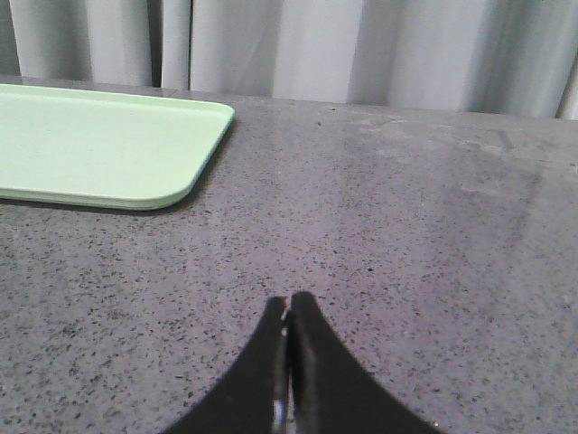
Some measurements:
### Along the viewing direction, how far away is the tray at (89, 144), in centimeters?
Approx. 41.8 cm

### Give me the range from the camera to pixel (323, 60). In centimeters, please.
Approx. 61.0 cm

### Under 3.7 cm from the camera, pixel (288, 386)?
No

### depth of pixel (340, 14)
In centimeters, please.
Approx. 58.0 cm

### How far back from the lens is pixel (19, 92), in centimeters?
Approx. 54.1 cm

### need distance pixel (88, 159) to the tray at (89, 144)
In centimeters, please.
Approx. 3.7 cm

